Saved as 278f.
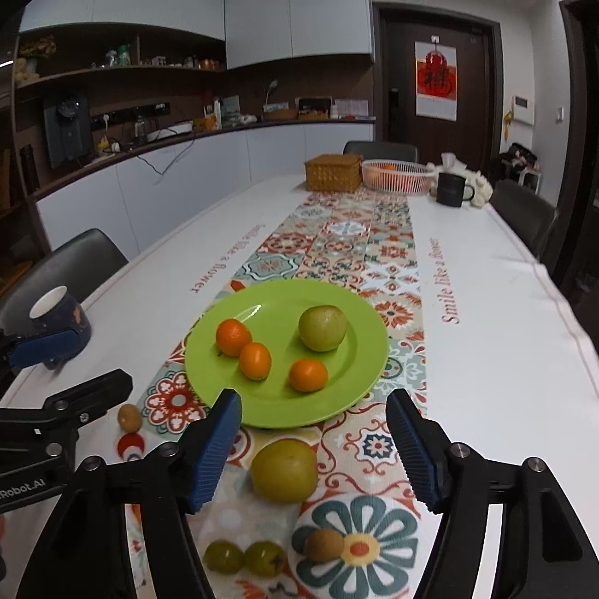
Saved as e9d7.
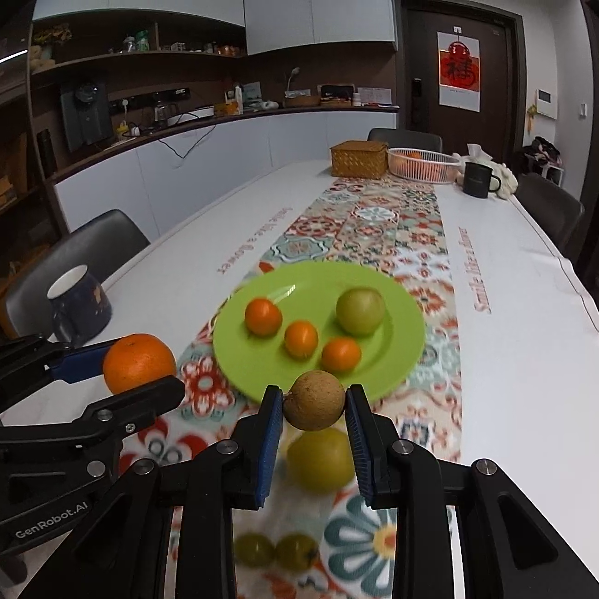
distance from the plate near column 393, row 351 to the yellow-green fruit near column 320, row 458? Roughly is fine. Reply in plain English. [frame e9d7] About 0.14 m, straight-line.
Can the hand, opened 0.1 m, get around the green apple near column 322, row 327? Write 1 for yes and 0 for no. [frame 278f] 1
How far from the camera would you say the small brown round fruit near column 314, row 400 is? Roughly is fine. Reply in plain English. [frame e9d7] The depth is 0.11 m.
